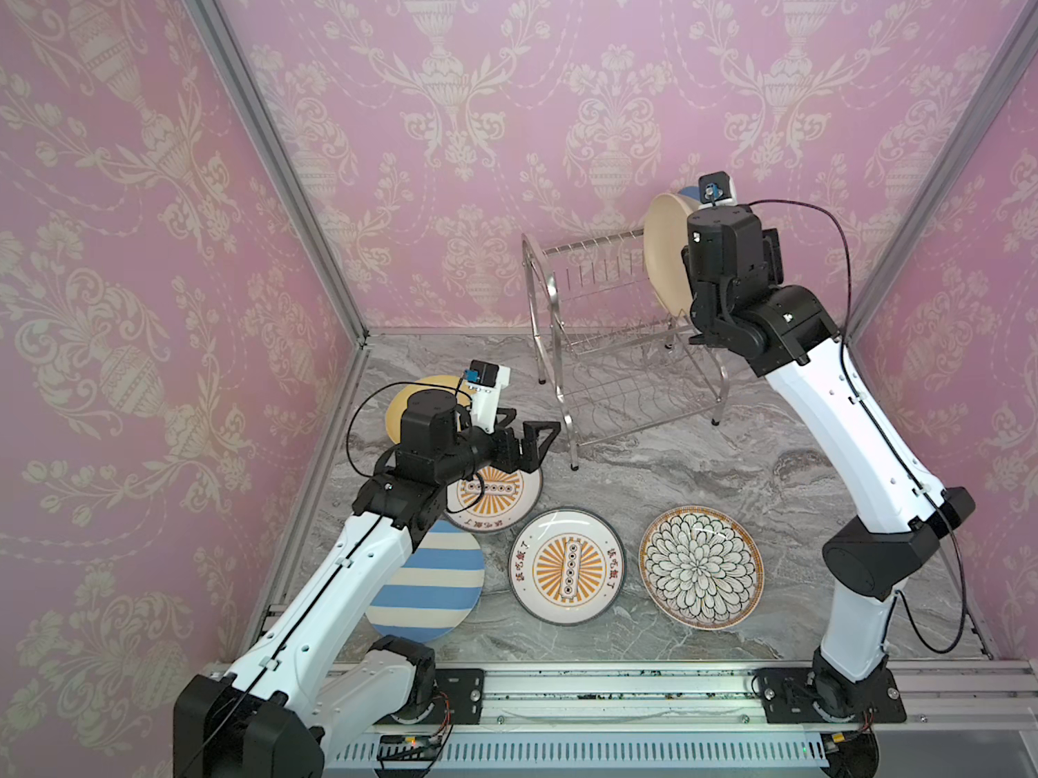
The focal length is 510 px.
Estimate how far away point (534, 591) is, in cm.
85.1
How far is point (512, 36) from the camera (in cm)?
79.5
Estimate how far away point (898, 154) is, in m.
0.93
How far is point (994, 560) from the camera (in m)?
0.85
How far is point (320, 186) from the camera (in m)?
0.99
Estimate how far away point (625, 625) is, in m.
0.82
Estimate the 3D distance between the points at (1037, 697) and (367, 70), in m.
1.42
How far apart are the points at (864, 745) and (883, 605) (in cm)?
35.7
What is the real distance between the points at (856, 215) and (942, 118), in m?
0.20
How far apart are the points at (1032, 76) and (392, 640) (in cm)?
125.0
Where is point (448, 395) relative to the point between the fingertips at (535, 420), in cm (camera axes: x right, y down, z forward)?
-9.2, -4.2, -15.6
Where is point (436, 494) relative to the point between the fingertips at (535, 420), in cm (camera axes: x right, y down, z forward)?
-9.5, 6.9, -19.5
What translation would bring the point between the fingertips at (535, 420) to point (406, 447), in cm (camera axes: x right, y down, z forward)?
-13.2, 1.7, -18.6
